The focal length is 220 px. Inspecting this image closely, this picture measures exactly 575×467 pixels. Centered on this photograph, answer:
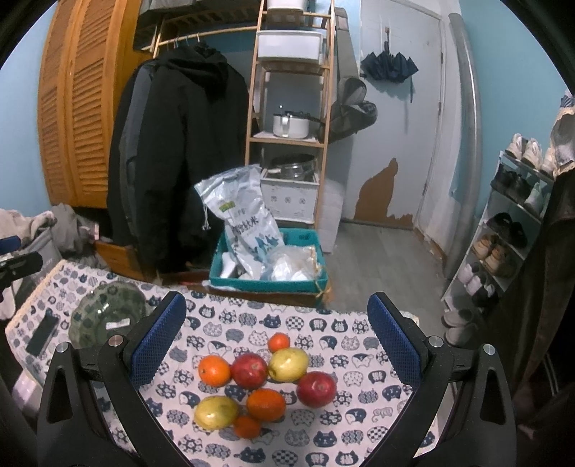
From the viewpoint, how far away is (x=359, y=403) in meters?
0.307

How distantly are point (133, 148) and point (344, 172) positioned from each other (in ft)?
3.195

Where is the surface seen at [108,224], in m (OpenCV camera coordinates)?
(-0.950, -0.046, 0.976)

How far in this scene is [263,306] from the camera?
49.6 cm

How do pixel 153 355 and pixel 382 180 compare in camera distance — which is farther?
pixel 382 180

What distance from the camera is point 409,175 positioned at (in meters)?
1.500

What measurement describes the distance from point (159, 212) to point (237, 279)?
1.119 feet

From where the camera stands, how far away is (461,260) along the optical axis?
1.047 m

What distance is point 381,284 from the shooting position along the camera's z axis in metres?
1.131

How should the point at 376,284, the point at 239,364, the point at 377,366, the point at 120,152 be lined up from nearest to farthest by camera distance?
the point at 239,364, the point at 377,366, the point at 120,152, the point at 376,284

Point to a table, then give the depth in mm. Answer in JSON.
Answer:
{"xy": [323, 323], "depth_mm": 467}

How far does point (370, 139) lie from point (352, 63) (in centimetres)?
84.0

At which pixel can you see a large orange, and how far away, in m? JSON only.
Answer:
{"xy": [266, 404], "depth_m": 0.277}

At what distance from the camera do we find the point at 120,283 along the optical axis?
19.62 inches

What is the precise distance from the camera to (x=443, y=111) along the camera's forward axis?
1159 mm

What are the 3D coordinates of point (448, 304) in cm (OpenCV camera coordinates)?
(97.1, 41.1, 94.1)

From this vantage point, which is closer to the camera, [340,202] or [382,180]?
[340,202]

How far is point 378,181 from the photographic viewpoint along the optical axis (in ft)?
5.112

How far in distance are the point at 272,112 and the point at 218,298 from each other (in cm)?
88.0

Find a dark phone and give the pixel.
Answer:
[42, 336]
